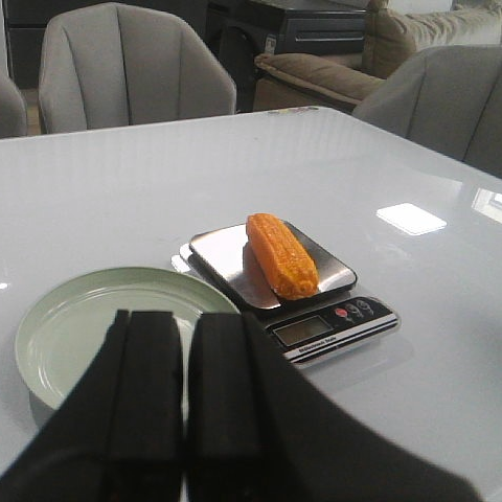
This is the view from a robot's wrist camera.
(1) Should a rope on the scale at (328,323) be pulled leftwards to centre it in the frame?
Solution: yes
(2) Does the left half of the photo contain more or less of the scale at (328,323) than the right half?
Solution: less
